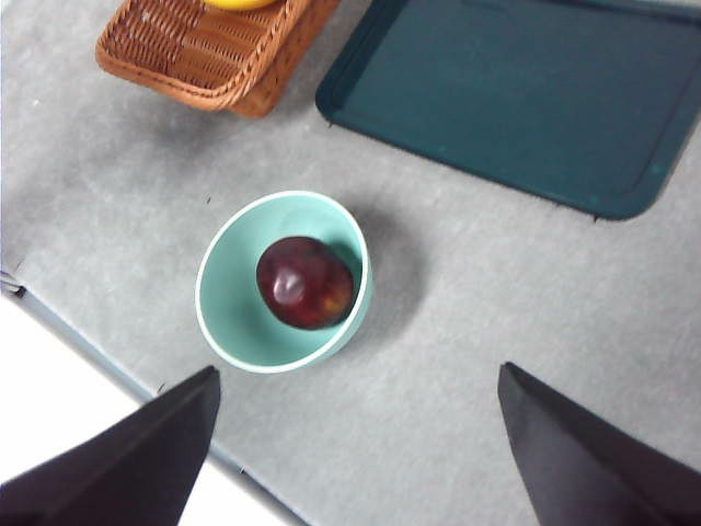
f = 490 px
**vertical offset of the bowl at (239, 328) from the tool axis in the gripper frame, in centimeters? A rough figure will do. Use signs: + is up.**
-9

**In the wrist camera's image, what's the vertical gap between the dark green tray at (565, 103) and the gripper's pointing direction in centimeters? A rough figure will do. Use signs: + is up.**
+5

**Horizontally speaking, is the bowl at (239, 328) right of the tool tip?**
no

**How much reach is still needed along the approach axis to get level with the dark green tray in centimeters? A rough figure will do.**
25

